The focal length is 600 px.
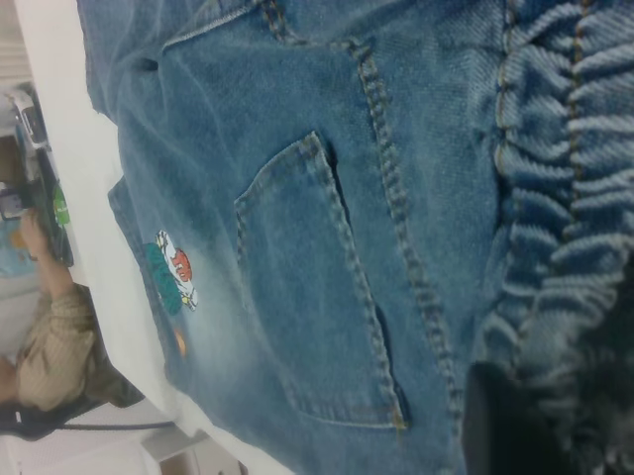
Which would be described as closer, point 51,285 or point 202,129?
point 202,129

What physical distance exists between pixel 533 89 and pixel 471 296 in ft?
0.204

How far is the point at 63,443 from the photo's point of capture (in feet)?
9.808

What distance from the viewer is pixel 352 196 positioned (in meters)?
0.217

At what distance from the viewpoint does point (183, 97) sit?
0.967ft

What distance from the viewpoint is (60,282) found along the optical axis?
2010 mm

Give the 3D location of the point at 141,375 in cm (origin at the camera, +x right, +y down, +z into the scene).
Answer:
(-20.1, 15.6, 71.4)

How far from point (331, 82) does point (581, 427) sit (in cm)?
14.3

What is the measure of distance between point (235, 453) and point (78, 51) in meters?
0.409

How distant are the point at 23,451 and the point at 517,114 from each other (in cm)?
325.9

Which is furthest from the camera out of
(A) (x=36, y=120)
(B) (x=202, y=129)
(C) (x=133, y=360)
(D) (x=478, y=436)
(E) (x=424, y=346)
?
(A) (x=36, y=120)

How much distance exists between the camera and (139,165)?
1.274 feet

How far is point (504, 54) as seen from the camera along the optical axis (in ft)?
0.453

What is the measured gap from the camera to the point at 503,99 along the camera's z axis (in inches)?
5.53

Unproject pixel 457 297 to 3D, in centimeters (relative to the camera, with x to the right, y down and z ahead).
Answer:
(4.3, 1.6, 17.9)

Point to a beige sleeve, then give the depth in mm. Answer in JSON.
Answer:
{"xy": [59, 337], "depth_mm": 1966}

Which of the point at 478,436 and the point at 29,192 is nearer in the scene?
the point at 478,436

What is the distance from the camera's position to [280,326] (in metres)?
0.302
